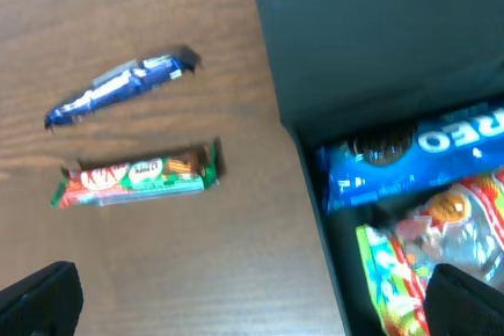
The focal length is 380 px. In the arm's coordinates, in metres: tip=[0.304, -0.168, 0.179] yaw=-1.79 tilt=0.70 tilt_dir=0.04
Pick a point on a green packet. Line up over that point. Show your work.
Green packet: at (179, 172)
Where the gripper would land: (302, 251)
Offset right in the image ≈ -0.090 m
Offset up in the image ≈ 0.057 m
Image right, in the arm's axes = (cos(yaw), sin(yaw)) = (cos(-1.79), sin(-1.79)) = (-0.217, -0.976)
Image up, in the arm's axes = (-sin(yaw), cos(yaw)) = (0.976, -0.217)
Move = offset right × image right + offset up × image up = -0.090 × (-0.217, -0.976) + 0.057 × (0.976, -0.217) = (0.075, 0.075) m
Goal = tip + move = (0.304, -0.168) + (0.075, 0.075) = (0.379, -0.093) m
Length of the move = √(0.075² + 0.075²) = 0.106 m
Lined up to begin with (within 0.02 m)? 0.106 ≥ 0.02, so no
